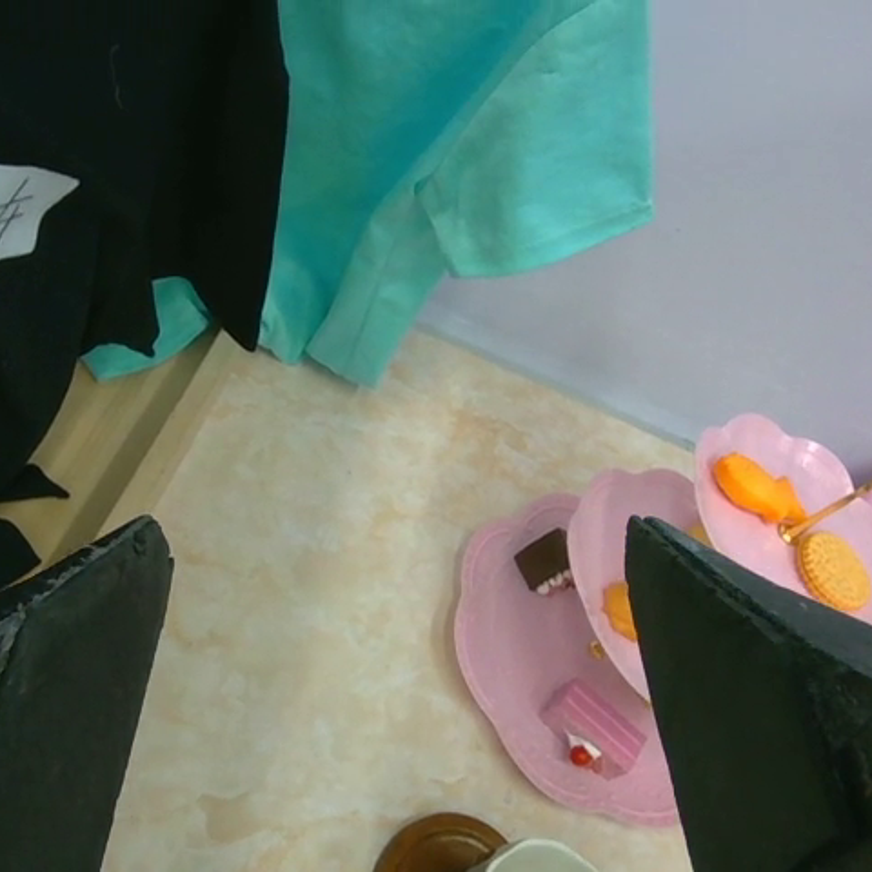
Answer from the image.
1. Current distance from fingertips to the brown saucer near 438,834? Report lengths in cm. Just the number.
41.6
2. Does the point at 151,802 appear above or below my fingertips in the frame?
below
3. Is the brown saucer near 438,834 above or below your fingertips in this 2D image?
below
